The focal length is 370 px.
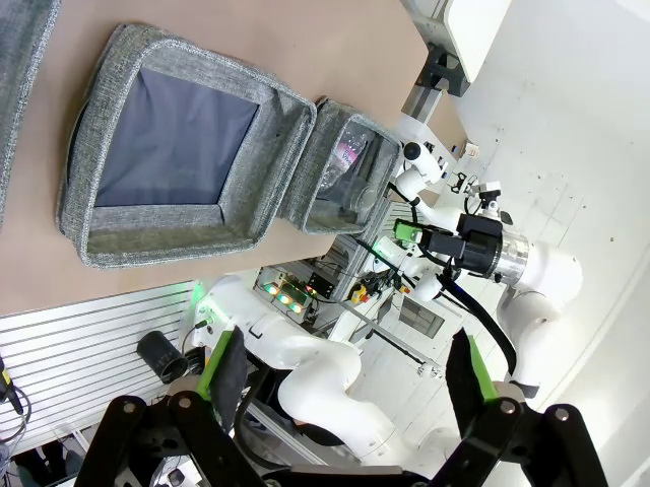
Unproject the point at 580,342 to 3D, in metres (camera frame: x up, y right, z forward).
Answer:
(-0.885, 2.352, 2.841)

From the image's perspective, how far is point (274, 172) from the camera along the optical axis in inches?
19.72

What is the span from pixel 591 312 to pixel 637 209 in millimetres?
1071

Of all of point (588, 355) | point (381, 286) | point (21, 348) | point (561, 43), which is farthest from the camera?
point (588, 355)

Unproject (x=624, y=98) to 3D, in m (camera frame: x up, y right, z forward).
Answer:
(1.330, 2.616, 2.332)

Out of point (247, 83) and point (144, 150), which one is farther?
point (247, 83)

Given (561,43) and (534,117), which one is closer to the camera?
(561,43)

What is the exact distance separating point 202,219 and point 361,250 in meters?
1.411

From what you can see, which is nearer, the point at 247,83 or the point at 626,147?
the point at 247,83

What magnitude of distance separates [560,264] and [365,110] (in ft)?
1.562

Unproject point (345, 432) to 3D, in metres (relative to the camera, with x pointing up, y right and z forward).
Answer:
(-0.364, 0.031, 0.669)

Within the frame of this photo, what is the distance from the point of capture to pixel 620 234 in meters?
2.664

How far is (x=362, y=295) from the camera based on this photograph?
78.51 inches

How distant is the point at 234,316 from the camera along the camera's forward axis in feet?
2.710

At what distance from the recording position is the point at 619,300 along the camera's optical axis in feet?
8.681

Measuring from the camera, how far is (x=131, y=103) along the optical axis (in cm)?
31.4

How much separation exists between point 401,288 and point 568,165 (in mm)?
1999

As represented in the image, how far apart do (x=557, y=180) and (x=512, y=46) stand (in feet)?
4.302

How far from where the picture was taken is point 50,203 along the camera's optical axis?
293 millimetres

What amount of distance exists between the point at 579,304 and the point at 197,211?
349.1cm

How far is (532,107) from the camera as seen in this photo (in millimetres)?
2965

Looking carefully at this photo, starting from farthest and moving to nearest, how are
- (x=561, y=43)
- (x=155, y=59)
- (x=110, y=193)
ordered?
(x=561, y=43)
(x=110, y=193)
(x=155, y=59)

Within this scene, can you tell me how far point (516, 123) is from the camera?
3072 mm
